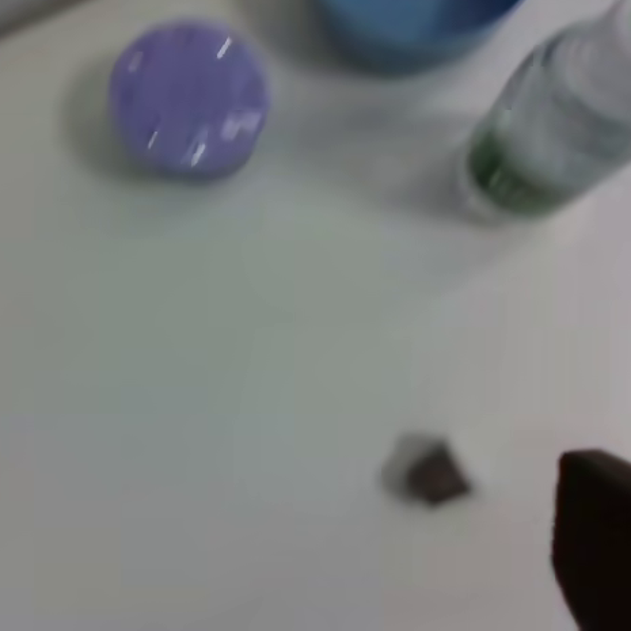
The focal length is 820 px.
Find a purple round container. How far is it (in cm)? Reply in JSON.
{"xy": [187, 98], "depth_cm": 37.4}
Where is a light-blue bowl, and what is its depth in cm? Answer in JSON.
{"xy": [418, 12], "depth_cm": 42.9}
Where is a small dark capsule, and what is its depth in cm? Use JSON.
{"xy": [434, 475], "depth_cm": 37.7}
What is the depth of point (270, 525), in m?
0.398
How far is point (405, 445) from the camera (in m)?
0.401
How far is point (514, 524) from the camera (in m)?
0.391
